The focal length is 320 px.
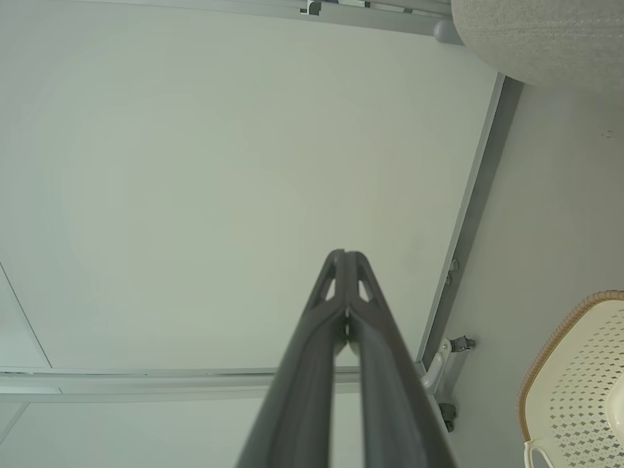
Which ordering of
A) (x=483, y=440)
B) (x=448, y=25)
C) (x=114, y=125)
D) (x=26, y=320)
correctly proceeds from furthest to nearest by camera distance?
(x=26, y=320) → (x=483, y=440) → (x=114, y=125) → (x=448, y=25)

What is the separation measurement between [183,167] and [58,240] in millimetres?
374

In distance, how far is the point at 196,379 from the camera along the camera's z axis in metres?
0.981

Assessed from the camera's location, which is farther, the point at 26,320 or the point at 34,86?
the point at 26,320

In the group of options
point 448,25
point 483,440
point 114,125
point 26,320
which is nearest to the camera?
point 448,25

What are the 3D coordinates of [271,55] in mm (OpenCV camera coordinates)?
(-79, -351, 629)

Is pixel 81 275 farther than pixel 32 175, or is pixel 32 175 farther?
pixel 81 275

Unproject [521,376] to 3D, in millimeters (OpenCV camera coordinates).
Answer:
(453, 310, 651)

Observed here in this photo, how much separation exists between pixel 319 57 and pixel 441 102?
0.276m

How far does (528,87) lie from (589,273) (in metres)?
0.411

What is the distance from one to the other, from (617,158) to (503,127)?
30.5 centimetres

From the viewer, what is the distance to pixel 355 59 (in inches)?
24.86

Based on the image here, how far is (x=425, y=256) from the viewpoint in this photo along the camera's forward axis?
851mm

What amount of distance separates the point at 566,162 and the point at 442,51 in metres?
0.323

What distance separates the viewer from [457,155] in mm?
720

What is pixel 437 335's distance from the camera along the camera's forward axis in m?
1.034

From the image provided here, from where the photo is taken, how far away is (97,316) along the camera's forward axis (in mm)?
917

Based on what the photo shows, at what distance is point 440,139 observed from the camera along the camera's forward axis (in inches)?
27.67

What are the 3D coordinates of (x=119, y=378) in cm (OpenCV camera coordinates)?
(-57.5, 43.3, 97.9)

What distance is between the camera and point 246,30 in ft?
1.998

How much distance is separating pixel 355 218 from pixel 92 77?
2.045 ft

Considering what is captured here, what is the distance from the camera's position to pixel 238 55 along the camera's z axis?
24.75 inches
